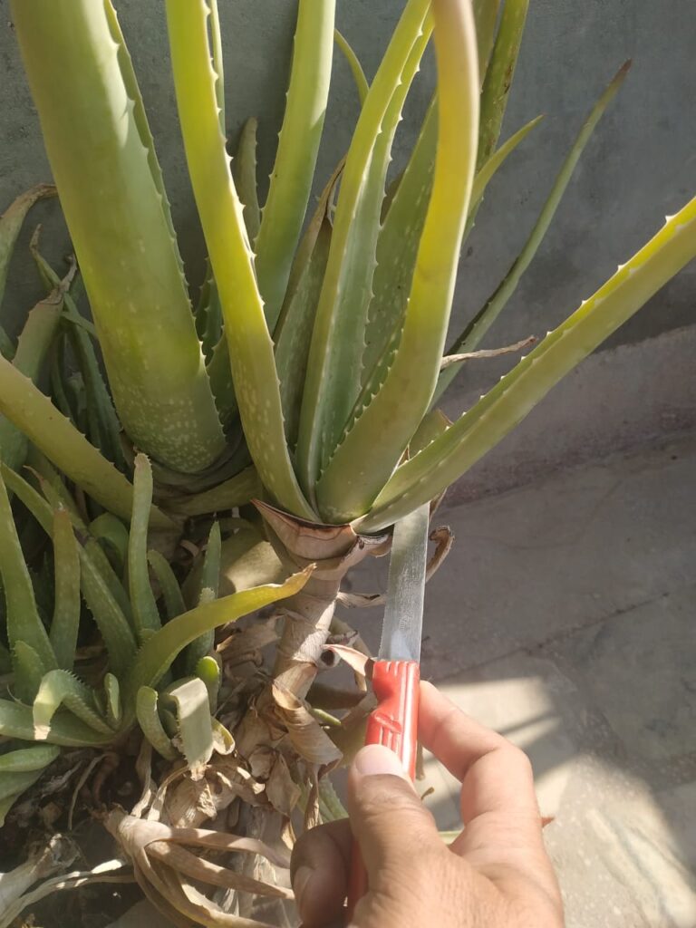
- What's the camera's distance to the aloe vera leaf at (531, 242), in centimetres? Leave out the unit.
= 52.8
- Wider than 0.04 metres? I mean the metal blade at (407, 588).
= No
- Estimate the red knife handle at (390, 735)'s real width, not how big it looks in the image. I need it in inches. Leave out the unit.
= 0.8
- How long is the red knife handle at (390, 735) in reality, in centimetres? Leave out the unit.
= 10.8
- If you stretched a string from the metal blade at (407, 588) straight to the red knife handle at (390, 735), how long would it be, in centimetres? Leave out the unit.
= 7.3
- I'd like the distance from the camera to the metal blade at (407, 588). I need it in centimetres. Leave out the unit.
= 47.6
